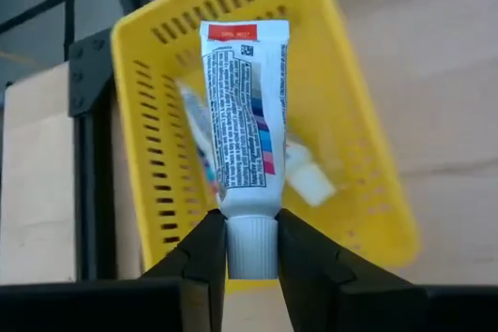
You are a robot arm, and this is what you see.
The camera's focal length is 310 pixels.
In the gripper's frame of reference, is the white tube near <245, 135> up or down from the jaws' axis, and how much?
3.2 centimeters up.
